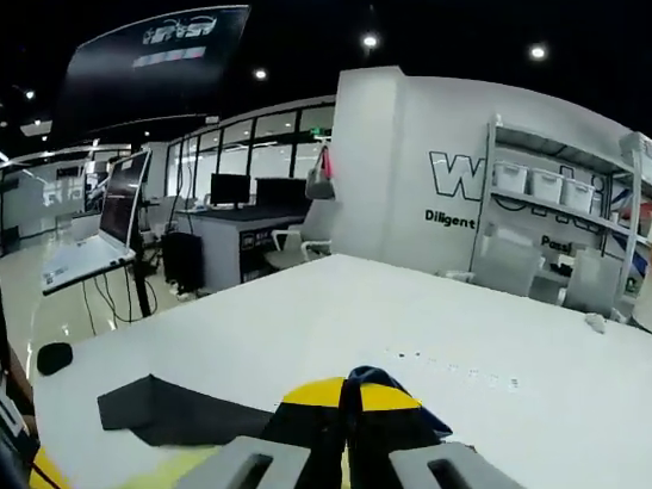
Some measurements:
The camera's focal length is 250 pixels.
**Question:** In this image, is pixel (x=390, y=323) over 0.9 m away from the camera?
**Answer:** Nope.

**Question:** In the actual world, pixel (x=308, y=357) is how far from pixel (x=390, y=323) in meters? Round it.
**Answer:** 0.2 m.

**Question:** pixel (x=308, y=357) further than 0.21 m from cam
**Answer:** Yep.

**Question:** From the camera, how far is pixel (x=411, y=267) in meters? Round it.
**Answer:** 2.6 m.

